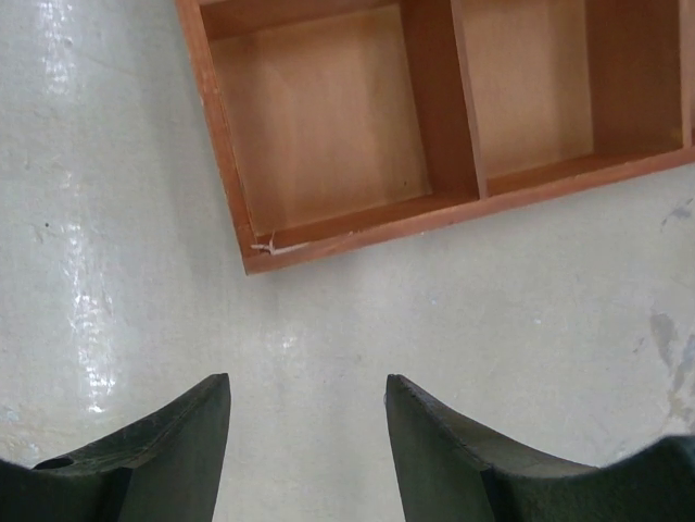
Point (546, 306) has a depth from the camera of 243mm.
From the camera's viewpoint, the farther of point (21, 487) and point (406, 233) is point (406, 233).
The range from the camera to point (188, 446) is 91mm.
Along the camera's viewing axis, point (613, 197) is 240mm out.
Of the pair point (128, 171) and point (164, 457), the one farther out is point (128, 171).
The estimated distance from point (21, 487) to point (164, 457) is 39mm.
